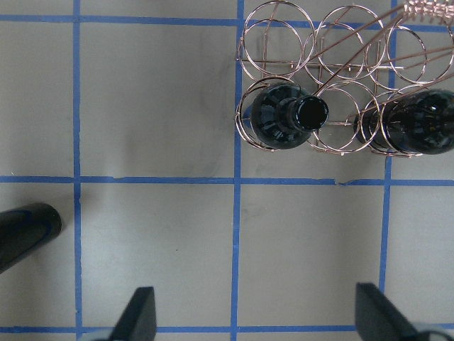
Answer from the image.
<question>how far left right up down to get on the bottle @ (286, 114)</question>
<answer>right by 3.7 centimetres, up by 9.6 centimetres</answer>
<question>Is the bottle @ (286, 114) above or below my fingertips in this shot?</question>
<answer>above</answer>
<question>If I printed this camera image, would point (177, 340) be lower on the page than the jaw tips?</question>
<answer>yes</answer>
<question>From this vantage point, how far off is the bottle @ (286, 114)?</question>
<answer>28.3 centimetres</answer>
